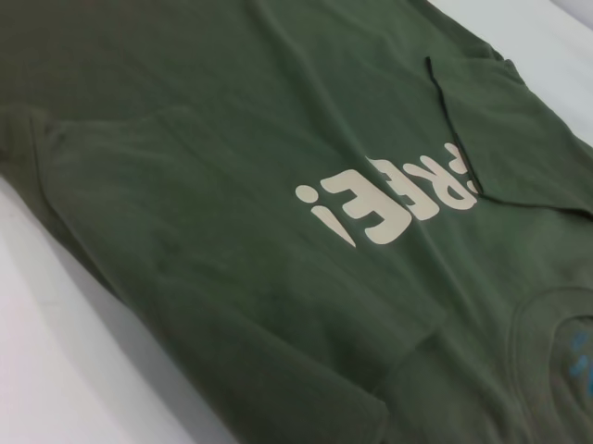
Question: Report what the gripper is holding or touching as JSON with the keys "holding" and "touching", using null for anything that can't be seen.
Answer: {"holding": null, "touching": null}

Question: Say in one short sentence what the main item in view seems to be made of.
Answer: It seems to be made of soft knitted fabric.

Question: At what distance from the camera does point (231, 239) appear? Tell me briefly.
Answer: Point (231, 239) sits about 27.1 cm away.

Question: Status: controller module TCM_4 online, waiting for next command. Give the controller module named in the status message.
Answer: TCM_4

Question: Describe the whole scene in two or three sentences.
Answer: A dark green shirt lies on a white surface, with its sleeves folded over the body. Pale lettering ending in an exclamation mark is printed on it and appears upside down, partly covered by a sleeve. Part of the neckline, with some blue marks inside it, shows at the lower right.

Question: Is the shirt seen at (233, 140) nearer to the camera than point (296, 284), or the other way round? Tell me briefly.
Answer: Should be point (296, 284).

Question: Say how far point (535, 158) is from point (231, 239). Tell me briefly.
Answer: roughly 28.5 cm

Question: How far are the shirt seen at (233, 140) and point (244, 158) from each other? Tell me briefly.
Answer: About 1.6 cm.

